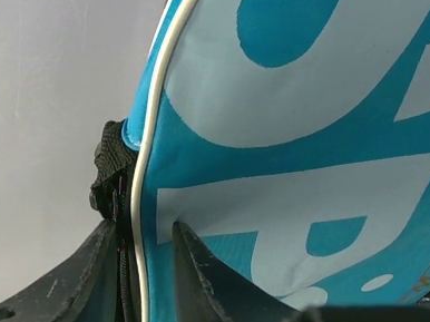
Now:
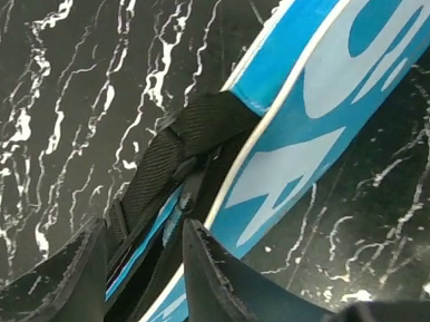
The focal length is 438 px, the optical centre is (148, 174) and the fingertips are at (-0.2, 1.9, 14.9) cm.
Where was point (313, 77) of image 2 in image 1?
[192, 99]
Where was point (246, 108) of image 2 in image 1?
[122, 142]
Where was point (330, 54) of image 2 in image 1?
[208, 64]
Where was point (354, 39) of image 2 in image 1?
[256, 44]
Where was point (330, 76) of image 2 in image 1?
[232, 94]
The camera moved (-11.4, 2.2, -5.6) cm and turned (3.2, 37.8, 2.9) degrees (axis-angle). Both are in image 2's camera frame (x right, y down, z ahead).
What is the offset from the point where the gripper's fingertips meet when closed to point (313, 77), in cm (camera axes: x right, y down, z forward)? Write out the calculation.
In image 1: (192, 99)
Lens distortion: small
Corrected for the turn = (192, 99) rotated by (-3.2, -37.8, -2.9) degrees = (-130, 120)
Parallax in x = -130 - 313 = -443 px
Pixels from centre = -130 - 148 = -278 px
Depth = (focal length * move right - pixels from centre * move ahead) / parallax = (438 * (-11.4) - (-278) * (-5.6)) / (-443) = (-4993.2 - 1556.8) / (-443) = -6550 / (-443) = 14.8 cm
Right of the camera = (x - centre x) * depth / focal length = (313 - 148) * 14.8 / 438 = 5.6 cm
Down from the camera = (y - centre y) * depth / focal length = (77 - 174) * 14.8 / 438 = -3.3 cm
From the fingertips = (right, down, depth) - fingertips = (5.6, -3.3, 14.8) - (-0.2, 1.9, 14.9) = (5.8, -5.2, -0.1) cm
Is that point where the fingertips would close? no
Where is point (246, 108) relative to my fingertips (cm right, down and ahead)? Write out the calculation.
In image 1: (122, 142)
Lens distortion: small
Corrected for the turn = (122, 142) rotated by (-3.2, -37.8, -2.9) degrees = (-236, 172)
Parallax in x = -236 - 246 = -482 px
Pixels from centre = -236 - 148 = -384 px
Depth = (focal length * move right - pixels from centre * move ahead) / parallax = (438 * (-11.4) - (-384) * (-5.6)) / (-482) = (-4993.2 - 2150.4) / (-482) = -7143.6 / (-482) = 14.8 cm
Right of the camera = (x - centre x) * depth / focal length = (246 - 148) * 14.8 / 438 = 3.3 cm
Down from the camera = (y - centre y) * depth / focal length = (108 - 174) * 14.8 / 438 = -2.2 cm
From the fingertips = (right, down, depth) - fingertips = (3.3, -2.2, 14.8) - (-0.2, 1.9, 14.9) = (3.5, -4.1, -0.1) cm
Is that point where the fingertips would close? no
